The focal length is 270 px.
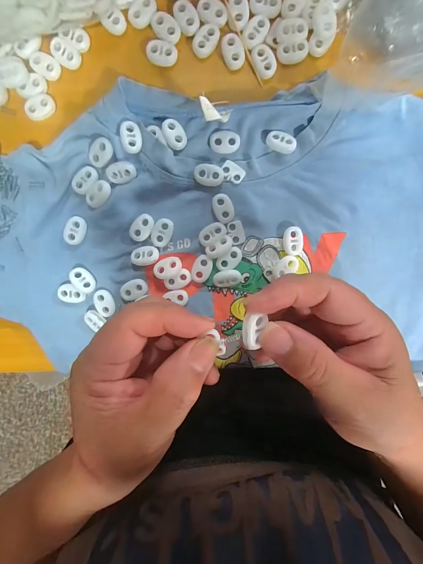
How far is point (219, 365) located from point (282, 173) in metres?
0.163

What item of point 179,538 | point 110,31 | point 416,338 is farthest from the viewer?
point 416,338

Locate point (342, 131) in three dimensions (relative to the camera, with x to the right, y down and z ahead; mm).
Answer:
(97, -111, 201)

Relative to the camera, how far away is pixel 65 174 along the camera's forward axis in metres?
0.209

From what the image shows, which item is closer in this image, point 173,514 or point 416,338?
point 173,514

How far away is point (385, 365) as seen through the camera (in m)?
0.133

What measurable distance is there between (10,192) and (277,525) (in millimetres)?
304

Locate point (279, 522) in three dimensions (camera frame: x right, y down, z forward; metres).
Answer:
(0.044, 0.157, 0.178)

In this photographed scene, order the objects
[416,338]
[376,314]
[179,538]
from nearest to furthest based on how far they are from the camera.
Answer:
[376,314] → [179,538] → [416,338]

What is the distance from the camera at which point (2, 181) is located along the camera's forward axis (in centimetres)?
21.2

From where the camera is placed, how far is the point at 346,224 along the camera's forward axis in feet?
0.703

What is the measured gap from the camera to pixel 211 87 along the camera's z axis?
206mm

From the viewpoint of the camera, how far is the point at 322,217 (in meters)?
0.214

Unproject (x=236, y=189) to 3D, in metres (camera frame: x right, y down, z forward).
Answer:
(0.019, -0.071, 0.210)

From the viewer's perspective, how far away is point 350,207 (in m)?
0.212

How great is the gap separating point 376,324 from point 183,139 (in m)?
0.177

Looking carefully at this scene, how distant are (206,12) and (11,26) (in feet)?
0.423

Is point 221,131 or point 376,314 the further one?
point 221,131

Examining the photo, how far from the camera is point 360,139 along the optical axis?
20.4cm

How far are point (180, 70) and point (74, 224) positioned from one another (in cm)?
14.0

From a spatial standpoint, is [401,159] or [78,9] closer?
[78,9]

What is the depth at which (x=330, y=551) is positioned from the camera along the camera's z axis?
0.165 meters

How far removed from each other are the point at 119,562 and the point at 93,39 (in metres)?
0.347
